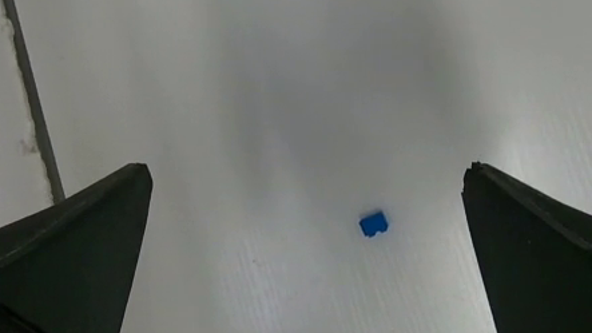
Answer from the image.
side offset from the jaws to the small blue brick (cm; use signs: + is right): 4.1
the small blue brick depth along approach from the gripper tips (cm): 7.3
